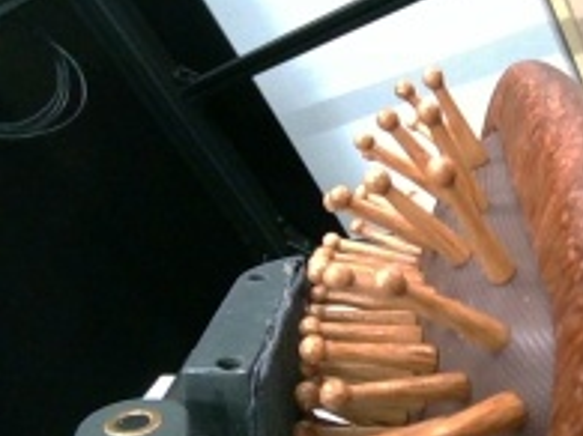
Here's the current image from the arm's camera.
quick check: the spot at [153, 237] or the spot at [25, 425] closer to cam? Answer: The spot at [25, 425]
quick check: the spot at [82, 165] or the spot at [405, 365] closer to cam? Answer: The spot at [405, 365]
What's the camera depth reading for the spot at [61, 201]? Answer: 5 ft
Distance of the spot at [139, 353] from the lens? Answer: 5 ft
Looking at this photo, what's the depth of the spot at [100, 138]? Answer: 5 ft
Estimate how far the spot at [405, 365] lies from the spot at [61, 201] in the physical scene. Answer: 5 ft
